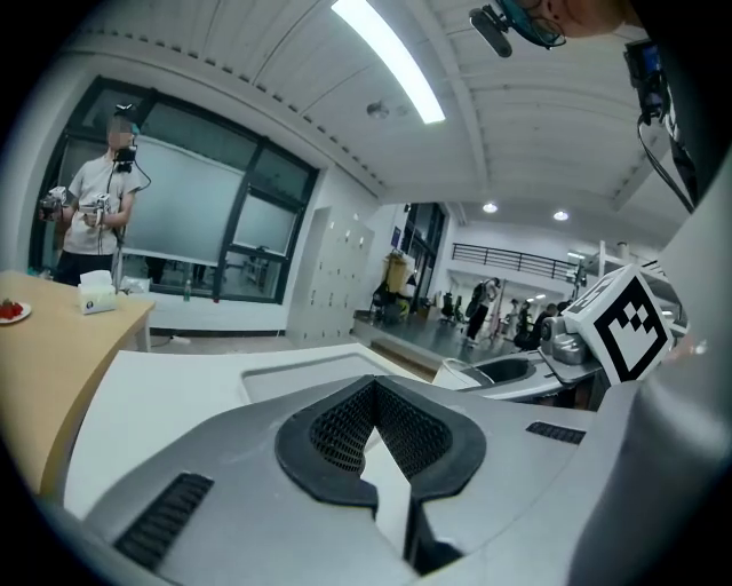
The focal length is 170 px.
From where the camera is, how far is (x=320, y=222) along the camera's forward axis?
81.25 inches

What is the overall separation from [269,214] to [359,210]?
4.895ft

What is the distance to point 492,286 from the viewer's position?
3.266 metres

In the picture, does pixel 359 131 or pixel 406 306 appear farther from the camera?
pixel 406 306

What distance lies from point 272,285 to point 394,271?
2.170 meters

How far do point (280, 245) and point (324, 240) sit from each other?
2.577 feet

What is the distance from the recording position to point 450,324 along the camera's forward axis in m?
5.281

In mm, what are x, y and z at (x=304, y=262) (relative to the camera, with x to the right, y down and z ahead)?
(-837, -376, 2145)

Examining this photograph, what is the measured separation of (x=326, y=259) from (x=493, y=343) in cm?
424.7

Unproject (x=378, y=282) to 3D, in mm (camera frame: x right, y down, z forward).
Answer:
(181, -203, 3658)

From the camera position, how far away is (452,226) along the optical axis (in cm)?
598.1

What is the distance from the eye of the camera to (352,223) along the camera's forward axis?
2283mm

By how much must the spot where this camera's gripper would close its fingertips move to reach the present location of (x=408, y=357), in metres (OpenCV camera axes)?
(0.526, 0.845, 2.126)

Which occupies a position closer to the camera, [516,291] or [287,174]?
[287,174]

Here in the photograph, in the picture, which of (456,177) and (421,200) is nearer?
(456,177)

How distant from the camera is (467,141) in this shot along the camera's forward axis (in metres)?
1.422

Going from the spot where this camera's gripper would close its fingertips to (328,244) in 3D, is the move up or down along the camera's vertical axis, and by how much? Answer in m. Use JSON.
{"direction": "up", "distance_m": 0.640}

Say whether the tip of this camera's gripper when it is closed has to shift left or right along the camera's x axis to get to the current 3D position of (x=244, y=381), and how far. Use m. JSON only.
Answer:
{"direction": "left", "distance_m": 0.260}

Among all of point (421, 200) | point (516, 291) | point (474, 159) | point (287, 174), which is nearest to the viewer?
point (474, 159)

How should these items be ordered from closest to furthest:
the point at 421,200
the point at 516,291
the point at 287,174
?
the point at 287,174 → the point at 421,200 → the point at 516,291

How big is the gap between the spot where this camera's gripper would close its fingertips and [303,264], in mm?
2257

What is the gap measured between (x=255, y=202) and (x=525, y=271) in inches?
299.93

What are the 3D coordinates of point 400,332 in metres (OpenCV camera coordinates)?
(0.560, 0.731, 3.015)

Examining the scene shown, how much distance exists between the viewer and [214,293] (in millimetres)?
1705

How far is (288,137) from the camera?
1.662 metres

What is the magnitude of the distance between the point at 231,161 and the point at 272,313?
2028mm

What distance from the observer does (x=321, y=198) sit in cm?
229.4
